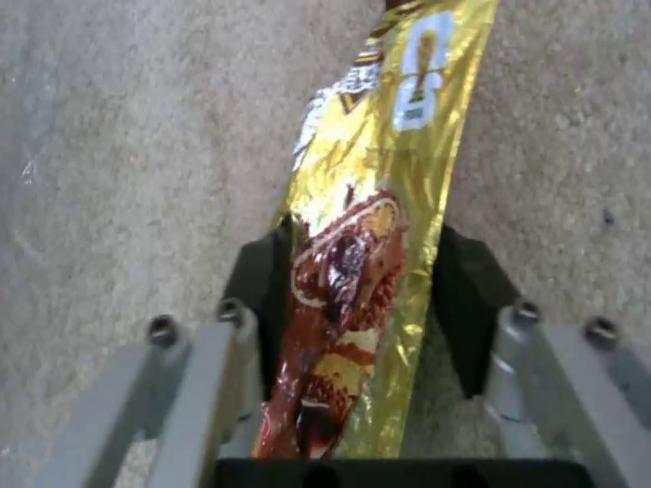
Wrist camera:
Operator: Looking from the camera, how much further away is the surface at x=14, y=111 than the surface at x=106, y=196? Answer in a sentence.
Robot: The surface at x=14, y=111 is farther by 32 millimetres.
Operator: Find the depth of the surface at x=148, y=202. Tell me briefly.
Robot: Close to 167 millimetres.
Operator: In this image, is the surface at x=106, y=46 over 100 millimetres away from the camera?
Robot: Yes.
